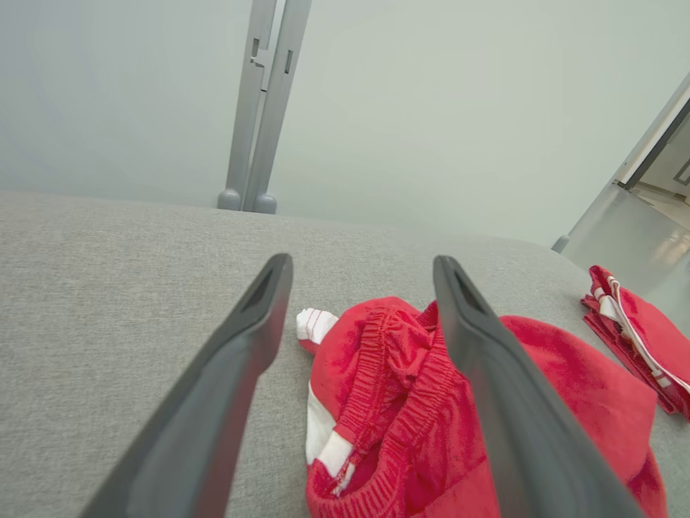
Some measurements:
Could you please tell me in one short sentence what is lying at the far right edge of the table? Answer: It is a neatly folded piece of red fabric with white trim.
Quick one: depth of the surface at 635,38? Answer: I'd estimate 696mm.
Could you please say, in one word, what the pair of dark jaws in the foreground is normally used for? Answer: Gripping
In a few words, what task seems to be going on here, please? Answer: Folding red clothes
